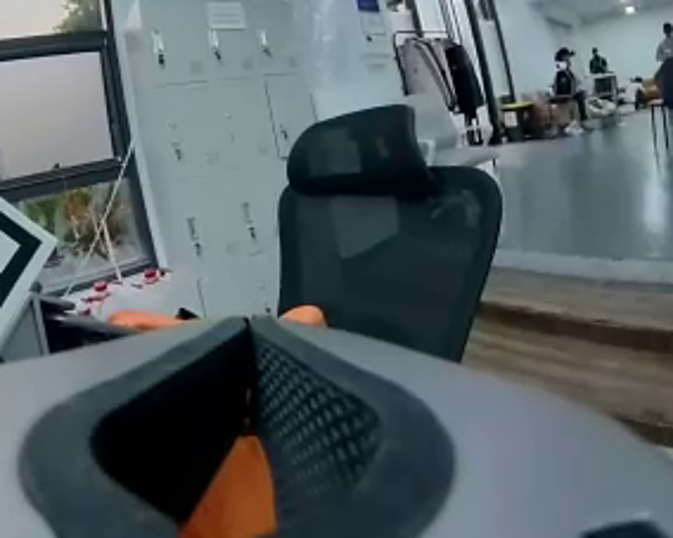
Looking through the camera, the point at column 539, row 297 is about 1.6 meters away.
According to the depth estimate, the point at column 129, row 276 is 2.1 meters from the camera.
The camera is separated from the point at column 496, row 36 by 4.5 meters.
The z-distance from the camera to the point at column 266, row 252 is 1.8 meters.
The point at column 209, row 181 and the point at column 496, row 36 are 5.2 meters apart.
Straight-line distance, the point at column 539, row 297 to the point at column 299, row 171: 1.3 meters.
